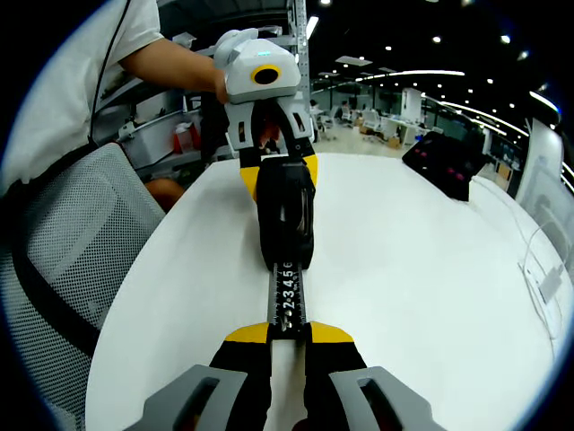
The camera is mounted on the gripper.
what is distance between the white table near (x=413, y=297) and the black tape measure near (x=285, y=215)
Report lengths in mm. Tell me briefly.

Straight line: 133 millimeters.

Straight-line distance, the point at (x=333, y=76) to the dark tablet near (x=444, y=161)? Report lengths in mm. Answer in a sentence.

That's roughly 5523 millimeters.

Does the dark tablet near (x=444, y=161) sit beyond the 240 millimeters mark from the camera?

yes

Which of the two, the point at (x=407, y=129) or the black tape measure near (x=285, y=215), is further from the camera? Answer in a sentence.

That would be the point at (x=407, y=129).

